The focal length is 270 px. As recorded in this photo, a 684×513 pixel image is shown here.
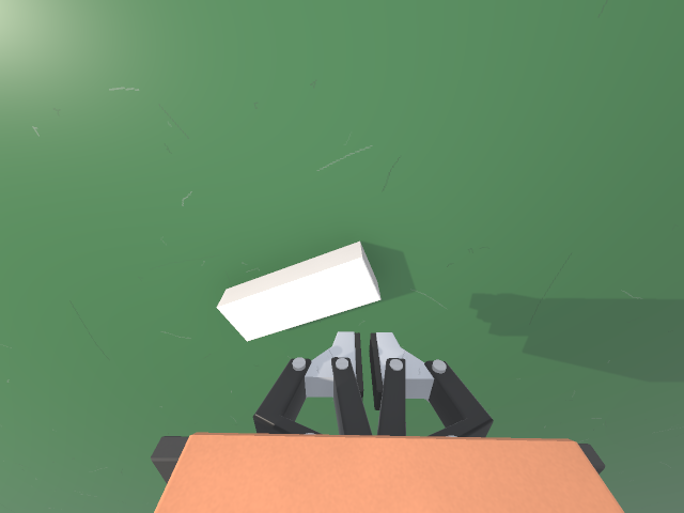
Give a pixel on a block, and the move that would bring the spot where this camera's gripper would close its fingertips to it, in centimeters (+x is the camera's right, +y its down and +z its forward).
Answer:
(301, 293), offset (-3.1, -1.6, 3.4)

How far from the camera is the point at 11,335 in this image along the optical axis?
0.614 ft

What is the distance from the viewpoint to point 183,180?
13.2cm

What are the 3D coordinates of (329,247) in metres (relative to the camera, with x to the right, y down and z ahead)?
(-0.007, -0.005, 0.154)

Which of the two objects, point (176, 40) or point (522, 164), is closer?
point (176, 40)

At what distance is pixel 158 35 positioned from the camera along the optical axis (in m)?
0.102

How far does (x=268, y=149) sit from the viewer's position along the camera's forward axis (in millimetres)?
125

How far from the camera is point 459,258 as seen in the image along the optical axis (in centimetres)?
16.0

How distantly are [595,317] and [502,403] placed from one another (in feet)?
0.367

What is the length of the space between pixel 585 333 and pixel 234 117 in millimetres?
264

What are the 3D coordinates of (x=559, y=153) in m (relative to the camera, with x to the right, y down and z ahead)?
(0.102, -0.049, 0.129)

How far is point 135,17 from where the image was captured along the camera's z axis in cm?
9.9

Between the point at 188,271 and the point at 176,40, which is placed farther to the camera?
the point at 188,271

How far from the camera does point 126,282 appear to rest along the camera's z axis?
0.165 meters

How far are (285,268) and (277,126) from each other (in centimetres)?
7.6

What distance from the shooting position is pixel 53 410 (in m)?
0.239

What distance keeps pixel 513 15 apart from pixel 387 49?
4.7 cm

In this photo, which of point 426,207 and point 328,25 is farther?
point 426,207
